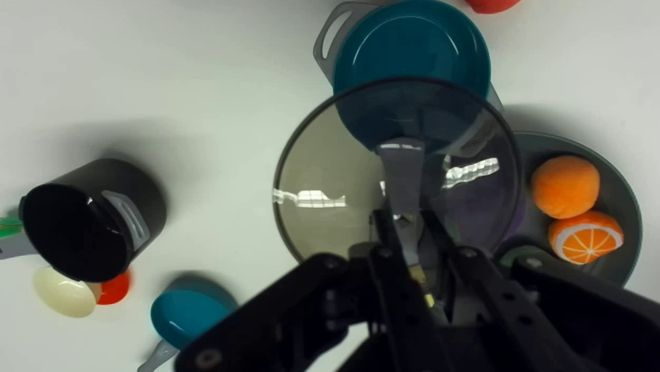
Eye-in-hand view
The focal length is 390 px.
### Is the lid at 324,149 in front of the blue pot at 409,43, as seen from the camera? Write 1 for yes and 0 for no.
1

